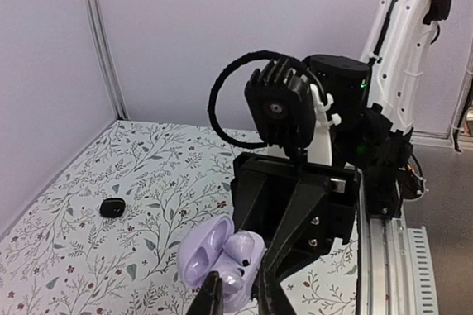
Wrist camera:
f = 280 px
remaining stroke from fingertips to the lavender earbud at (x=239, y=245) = 4.1 cm
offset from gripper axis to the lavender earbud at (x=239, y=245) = left 0.1 cm / down 2.4 cm
